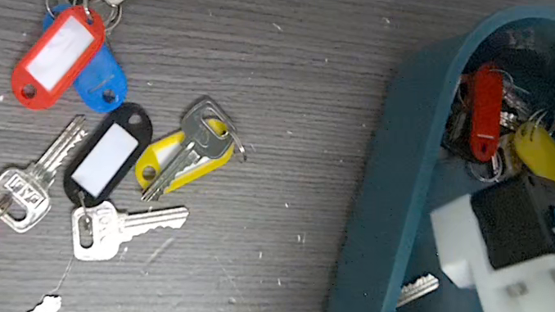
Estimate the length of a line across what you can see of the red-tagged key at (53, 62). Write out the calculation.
True size ≈ 5.0 cm
Edge pixels: (20, 102), (96, 13)
Size in the image = √((96 - 20)² + (102 - 13)²) = 117 px
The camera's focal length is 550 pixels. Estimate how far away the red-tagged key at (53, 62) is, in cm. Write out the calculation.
Depth = focal length · true size / size in the image = 550 · 5.0 / 117 = 23.5 cm
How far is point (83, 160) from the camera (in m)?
0.245
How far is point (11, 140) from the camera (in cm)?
23.9
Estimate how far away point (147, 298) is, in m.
0.254
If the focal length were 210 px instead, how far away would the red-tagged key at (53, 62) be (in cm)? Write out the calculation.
Depth = focal length · true size / size in the image = 210 · 5.0 / 117 = 9.0 cm
